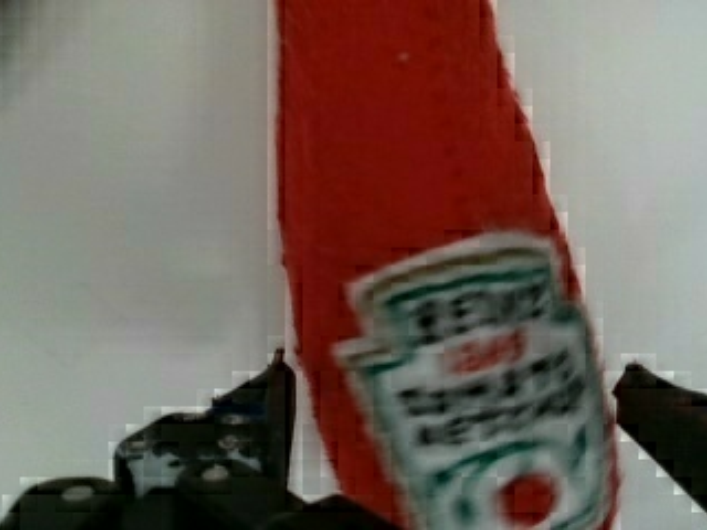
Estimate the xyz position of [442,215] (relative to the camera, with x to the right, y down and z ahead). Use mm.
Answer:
(20, -11, 152)

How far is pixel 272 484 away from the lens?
3.95 inches

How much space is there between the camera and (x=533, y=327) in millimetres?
150

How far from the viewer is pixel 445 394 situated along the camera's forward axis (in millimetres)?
148

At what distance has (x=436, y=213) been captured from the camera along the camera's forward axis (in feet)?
0.50

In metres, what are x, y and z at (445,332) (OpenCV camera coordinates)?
(0.020, 0.015, 0.148)

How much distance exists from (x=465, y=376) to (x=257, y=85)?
9.1 centimetres

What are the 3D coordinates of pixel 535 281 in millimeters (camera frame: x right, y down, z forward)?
(40, 4, 151)

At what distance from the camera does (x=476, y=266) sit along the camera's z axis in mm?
150

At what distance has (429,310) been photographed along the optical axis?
148 mm

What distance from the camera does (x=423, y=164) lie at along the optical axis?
0.15 metres

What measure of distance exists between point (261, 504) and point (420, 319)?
0.06m

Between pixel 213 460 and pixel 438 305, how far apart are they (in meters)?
0.06

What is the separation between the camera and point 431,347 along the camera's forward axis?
0.485 ft

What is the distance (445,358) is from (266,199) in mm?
66

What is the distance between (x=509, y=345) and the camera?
0.488 feet
